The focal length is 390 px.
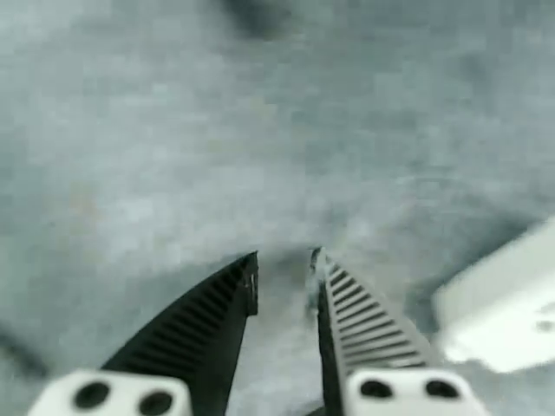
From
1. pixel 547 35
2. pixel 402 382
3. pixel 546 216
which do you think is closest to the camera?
pixel 402 382

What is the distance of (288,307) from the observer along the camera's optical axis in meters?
0.13

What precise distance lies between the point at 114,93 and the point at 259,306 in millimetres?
78

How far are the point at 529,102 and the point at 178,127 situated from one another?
0.09m

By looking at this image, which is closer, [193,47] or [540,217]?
[193,47]

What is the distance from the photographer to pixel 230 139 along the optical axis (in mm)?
104

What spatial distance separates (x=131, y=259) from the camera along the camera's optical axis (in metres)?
0.12

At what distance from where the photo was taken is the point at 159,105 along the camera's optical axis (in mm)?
99

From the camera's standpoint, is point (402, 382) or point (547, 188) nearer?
point (402, 382)

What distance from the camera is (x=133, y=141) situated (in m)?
0.10

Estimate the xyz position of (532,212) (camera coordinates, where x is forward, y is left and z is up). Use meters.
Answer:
(0.117, -0.076, -0.001)

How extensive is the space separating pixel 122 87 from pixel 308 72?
4.6 cm

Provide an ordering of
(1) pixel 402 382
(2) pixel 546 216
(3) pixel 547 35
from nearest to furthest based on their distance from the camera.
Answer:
(1) pixel 402 382
(3) pixel 547 35
(2) pixel 546 216

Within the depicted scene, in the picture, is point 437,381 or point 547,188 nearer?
point 437,381

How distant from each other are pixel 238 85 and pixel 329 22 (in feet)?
0.09

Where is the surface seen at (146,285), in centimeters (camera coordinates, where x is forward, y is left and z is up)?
(12.6, 4.2, -2.5)

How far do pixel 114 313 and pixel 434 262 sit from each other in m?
0.11

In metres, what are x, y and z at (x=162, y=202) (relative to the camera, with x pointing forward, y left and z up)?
(0.112, 0.033, 0.002)

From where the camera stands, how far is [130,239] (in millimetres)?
118

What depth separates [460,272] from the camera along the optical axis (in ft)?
0.42

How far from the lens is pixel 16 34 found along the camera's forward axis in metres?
0.09

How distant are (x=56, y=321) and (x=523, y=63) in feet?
0.52

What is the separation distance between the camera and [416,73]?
9.8cm
